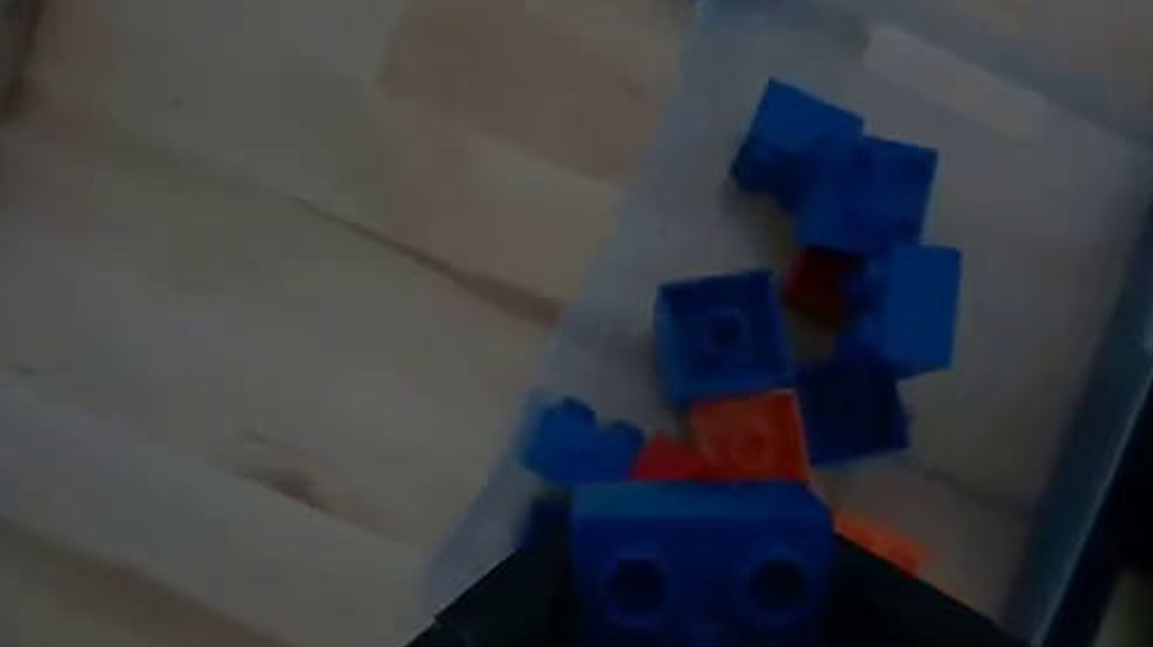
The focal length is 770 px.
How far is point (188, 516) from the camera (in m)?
0.248
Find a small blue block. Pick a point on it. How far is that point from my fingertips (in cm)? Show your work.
Where the fingertips would meet: at (698, 554), depth ≈ 10.9 cm
Small blue block: at (856, 423), depth ≈ 23.2 cm
Forward = object depth - fingertip depth = 23.2 - 10.9 = 12.3 cm
Right of the fingertips ≈ 6.0 cm
Down from the fingertips ≈ -1.9 cm
Distance = √(forward² + right² + down²) = √(12.3² + 6.0² + (-1.9)²) = 13.8 cm
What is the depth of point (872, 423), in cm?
23.4
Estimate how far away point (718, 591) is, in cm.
8.8
